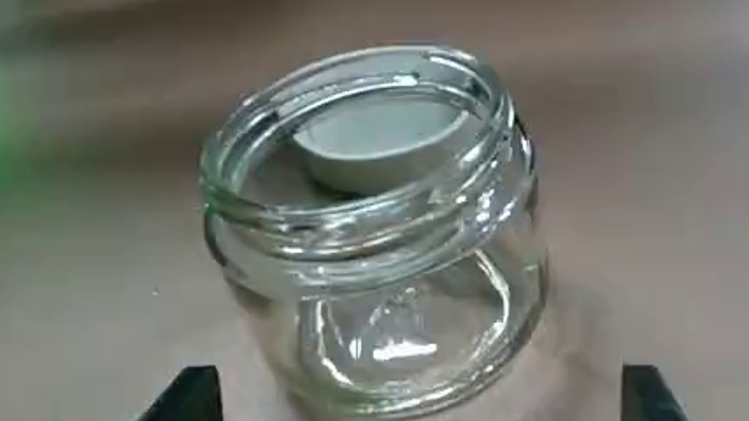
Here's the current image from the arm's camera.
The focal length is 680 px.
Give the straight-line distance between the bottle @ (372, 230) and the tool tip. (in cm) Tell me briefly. Measured at the fingertips, my distance to the bottle @ (372, 230) is 3.7 cm.
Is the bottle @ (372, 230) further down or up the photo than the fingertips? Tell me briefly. The bottle @ (372, 230) is further up in the photo.
